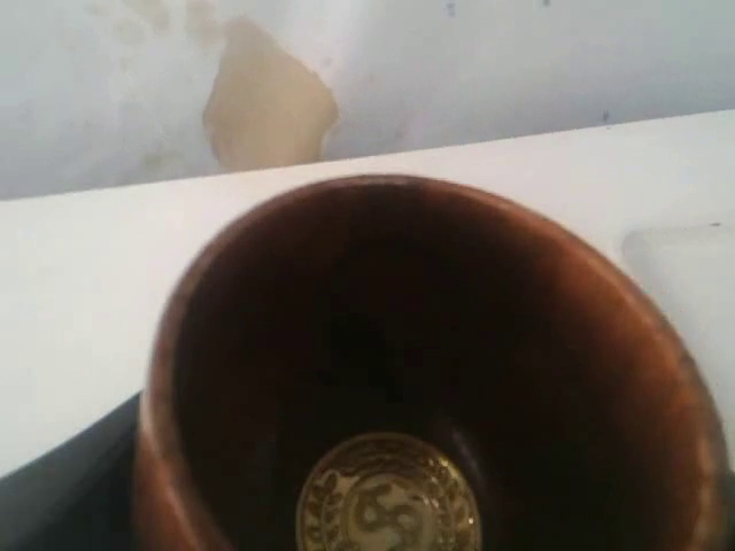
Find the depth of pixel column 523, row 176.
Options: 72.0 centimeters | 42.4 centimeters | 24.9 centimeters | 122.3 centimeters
42.4 centimeters
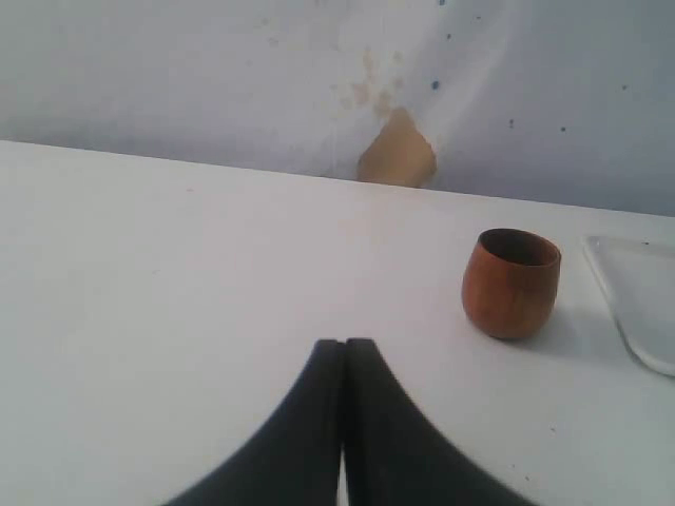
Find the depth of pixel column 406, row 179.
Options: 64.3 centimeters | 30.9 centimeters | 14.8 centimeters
64.3 centimeters
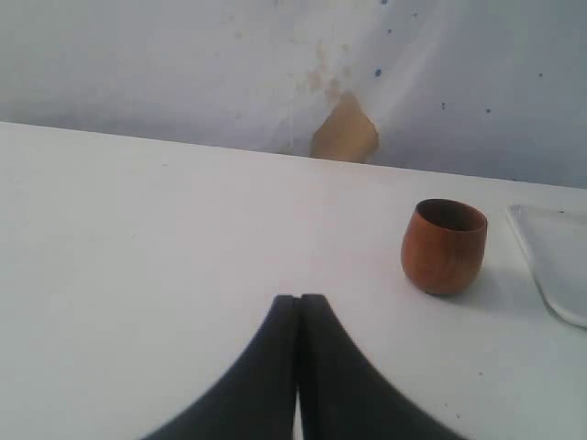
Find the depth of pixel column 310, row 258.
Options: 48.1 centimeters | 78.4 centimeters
48.1 centimeters
